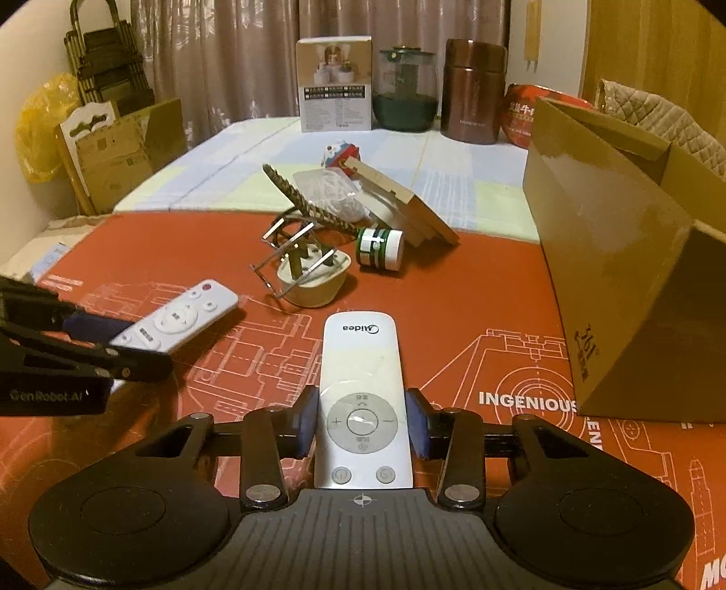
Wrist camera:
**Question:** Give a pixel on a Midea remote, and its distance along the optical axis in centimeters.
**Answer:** (361, 400), 13.7 cm

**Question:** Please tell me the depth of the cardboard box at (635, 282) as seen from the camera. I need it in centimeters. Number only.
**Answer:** 12.0

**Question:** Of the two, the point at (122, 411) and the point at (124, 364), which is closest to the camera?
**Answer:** point at (124, 364)

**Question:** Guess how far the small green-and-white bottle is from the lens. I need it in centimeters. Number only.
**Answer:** 25.1

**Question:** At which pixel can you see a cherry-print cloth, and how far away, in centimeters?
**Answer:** not found

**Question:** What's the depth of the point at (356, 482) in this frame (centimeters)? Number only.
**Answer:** 11.3

